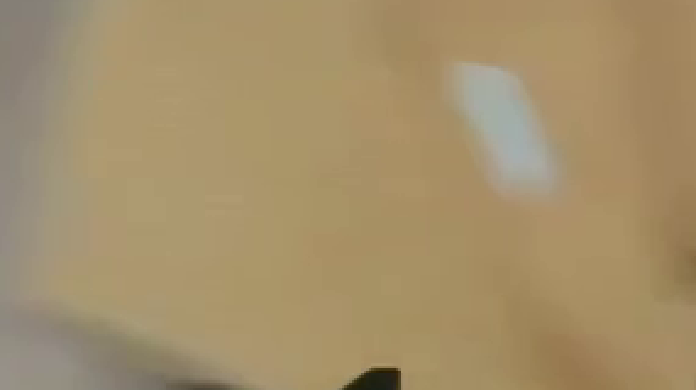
Camera distance of the towel at (433, 147)? I need it in centimeters. Tell me briefly. 31.7 cm.
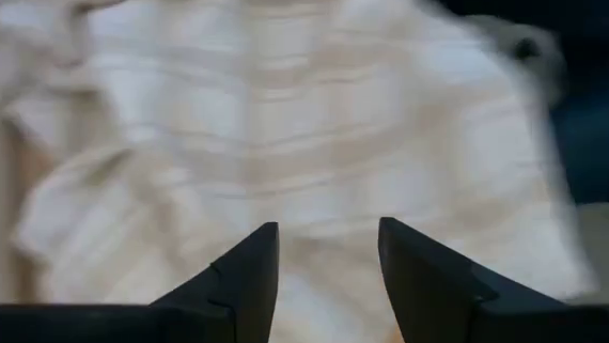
Camera distance of the checked towel at (303, 143)? I need it in centimeters. Tell me briefly. 28.1 cm.
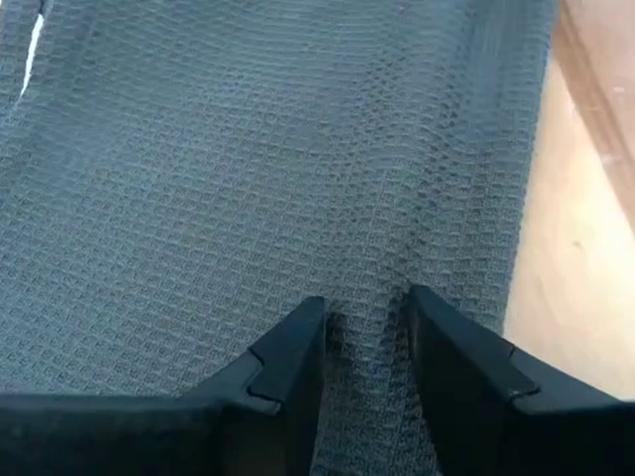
Camera distance of the towel at (365, 298)? I need it in centimeters. Tell me briefly. 10.7 cm.
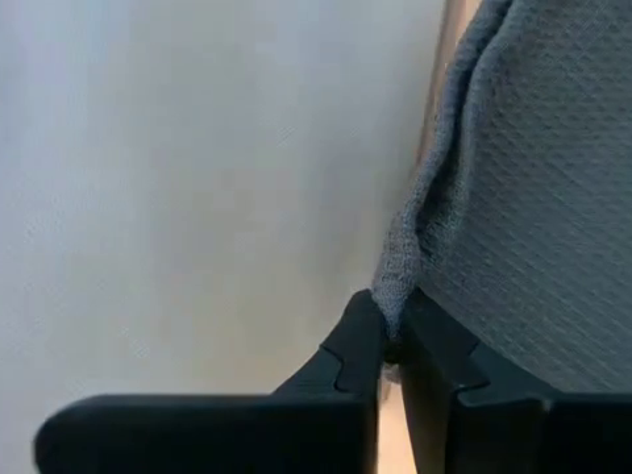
Camera distance of the point at (7, 266)? I need it in centimeters. Tell me briefly. 11.8 cm.
